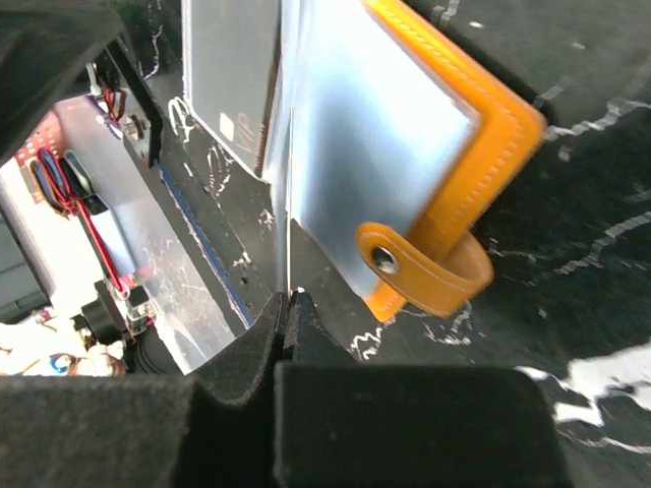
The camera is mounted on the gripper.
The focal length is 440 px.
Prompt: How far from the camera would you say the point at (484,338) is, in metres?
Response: 0.147

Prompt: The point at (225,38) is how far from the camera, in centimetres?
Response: 17.0

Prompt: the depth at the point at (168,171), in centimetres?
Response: 35.1

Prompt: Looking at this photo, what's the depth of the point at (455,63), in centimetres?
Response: 10.7

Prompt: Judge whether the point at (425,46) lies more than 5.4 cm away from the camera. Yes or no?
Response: Yes

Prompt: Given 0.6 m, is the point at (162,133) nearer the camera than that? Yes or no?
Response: Yes

